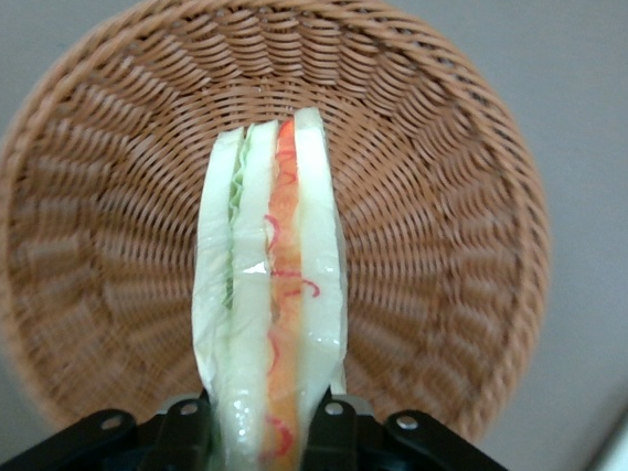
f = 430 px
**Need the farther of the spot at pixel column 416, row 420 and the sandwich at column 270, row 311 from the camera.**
The sandwich at column 270, row 311

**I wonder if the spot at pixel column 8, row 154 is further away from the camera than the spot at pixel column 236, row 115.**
Nope

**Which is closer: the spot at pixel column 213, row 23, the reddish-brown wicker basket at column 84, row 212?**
The spot at pixel column 213, row 23

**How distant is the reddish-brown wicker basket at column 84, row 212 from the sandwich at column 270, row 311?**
17 cm

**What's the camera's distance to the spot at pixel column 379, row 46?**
21 cm

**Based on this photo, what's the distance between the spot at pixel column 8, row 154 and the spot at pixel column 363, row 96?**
19 cm

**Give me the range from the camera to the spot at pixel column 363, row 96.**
24 cm

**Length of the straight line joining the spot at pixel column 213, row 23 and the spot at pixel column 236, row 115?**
5 cm

